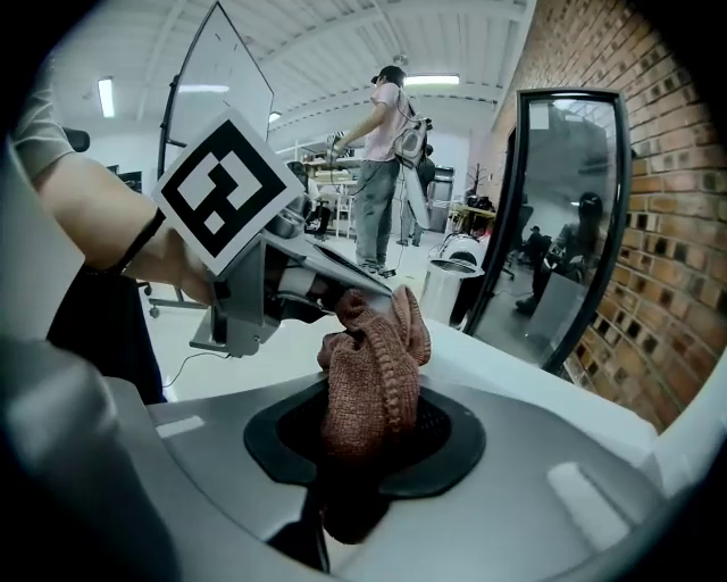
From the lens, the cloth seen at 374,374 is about 68 millimetres away.
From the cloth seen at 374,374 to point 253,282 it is 80 millimetres.
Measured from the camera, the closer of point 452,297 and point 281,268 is point 281,268.
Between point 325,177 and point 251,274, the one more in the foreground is point 251,274.
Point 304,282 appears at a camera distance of 110 millimetres.
